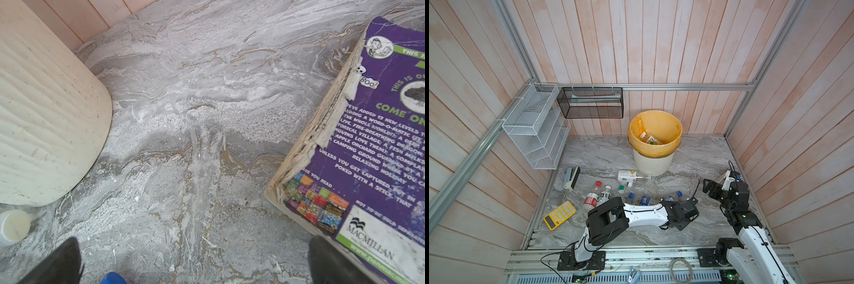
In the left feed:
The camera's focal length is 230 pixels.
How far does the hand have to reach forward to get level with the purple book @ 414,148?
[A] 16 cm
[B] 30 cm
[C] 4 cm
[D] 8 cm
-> D
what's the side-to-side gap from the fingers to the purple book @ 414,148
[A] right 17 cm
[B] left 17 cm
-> A
